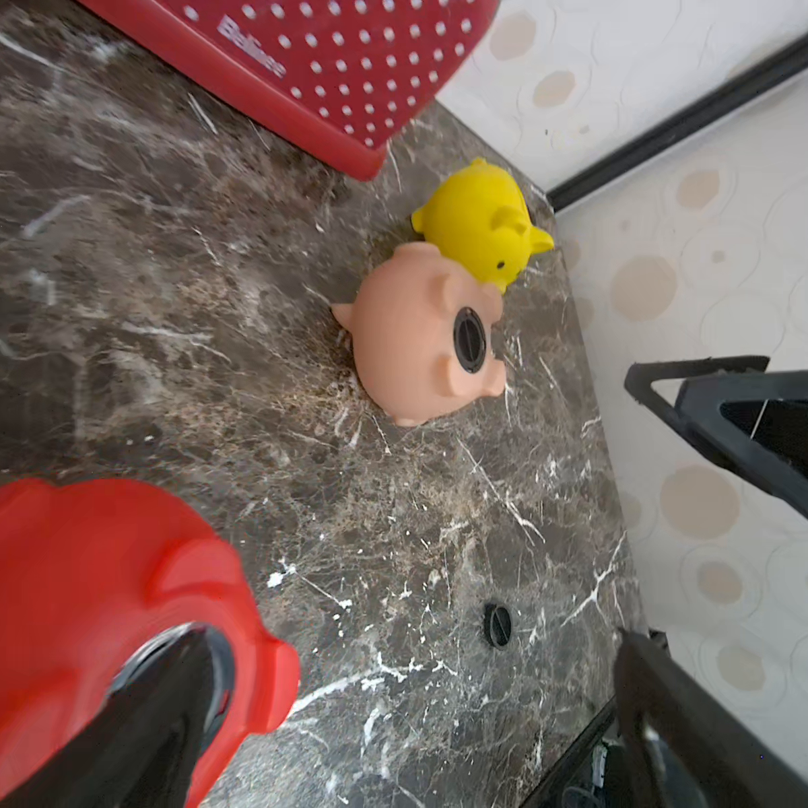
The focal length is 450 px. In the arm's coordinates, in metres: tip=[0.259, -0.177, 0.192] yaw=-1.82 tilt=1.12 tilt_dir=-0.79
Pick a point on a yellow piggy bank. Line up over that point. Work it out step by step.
Yellow piggy bank: pixel (481, 224)
Going straight down, the gripper lands at: (124, 635)
Error right in the image ≈ 0.196 m
Error up in the image ≈ 0.311 m
Image right, in the arm's axes = (cos(yaw), sin(yaw)) = (cos(-1.82), sin(-1.82)) = (-0.247, -0.969)
Image up, in the arm's axes = (-sin(yaw), cos(yaw)) = (0.969, -0.247)
Move = error right × image right + error up × image up = 0.196 × (-0.247, -0.969) + 0.311 × (0.969, -0.247) = (0.253, -0.267) m
Target = tip + move = (0.259, -0.177) + (0.253, -0.267) = (0.512, -0.444) m
Length of the move = √(0.253² + (-0.267)²) = 0.368 m
Lined up before moving (within 0.02 m)? 0.368 ≥ 0.02, so no
